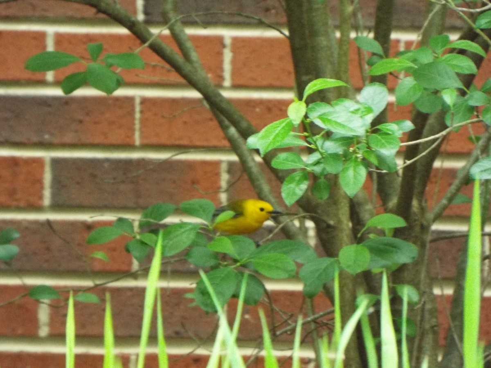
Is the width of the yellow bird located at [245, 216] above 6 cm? No
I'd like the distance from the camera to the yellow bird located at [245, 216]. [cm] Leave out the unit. 114.6
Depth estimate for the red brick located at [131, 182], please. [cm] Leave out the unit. 114.9
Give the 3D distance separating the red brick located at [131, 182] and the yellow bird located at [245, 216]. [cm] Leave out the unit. 14.1
